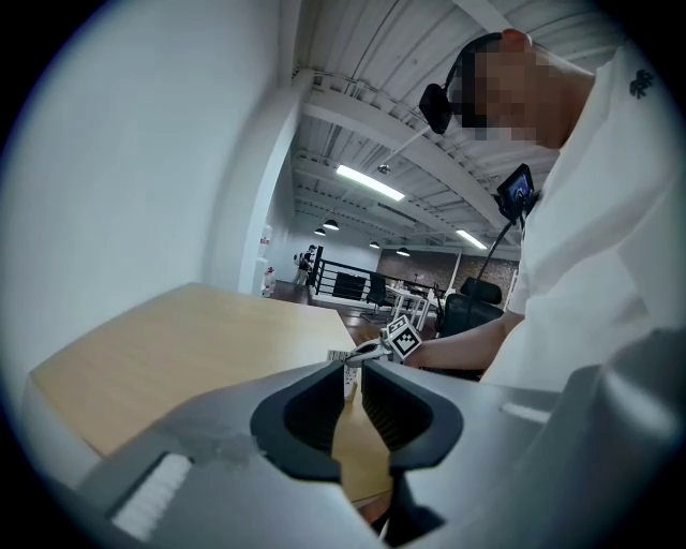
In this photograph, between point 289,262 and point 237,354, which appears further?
point 289,262

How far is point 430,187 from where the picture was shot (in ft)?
9.091

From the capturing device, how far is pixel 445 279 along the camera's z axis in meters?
3.991

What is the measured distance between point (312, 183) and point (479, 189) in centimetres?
396.9

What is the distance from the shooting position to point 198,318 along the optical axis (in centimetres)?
53.3

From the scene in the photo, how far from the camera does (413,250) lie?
4.565 meters

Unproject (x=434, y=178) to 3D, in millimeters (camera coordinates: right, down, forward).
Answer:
(1595, -1825, 2467)

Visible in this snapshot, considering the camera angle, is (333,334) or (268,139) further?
(268,139)

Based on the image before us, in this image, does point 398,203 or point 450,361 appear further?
point 398,203

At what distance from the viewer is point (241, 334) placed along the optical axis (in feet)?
1.847

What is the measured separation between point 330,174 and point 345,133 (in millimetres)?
1315

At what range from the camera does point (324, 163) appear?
300.0cm

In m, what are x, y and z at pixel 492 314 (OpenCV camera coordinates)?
(1.157, 0.286, 1.019)

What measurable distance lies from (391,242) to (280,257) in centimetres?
339.5

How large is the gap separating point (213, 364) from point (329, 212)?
4.654 metres

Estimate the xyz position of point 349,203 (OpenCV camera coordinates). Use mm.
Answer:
(95, -2253, 4567)

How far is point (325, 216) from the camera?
15.014ft

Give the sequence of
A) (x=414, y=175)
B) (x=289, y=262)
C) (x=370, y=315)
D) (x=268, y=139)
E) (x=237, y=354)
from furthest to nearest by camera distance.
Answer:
(x=289, y=262) > (x=370, y=315) > (x=414, y=175) > (x=268, y=139) > (x=237, y=354)

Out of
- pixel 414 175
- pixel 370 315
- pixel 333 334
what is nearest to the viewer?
pixel 333 334

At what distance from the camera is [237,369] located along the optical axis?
38.9 centimetres

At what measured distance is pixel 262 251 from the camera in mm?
2001

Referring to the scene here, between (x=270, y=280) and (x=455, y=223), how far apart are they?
4.806m

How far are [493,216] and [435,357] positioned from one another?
134.58 inches
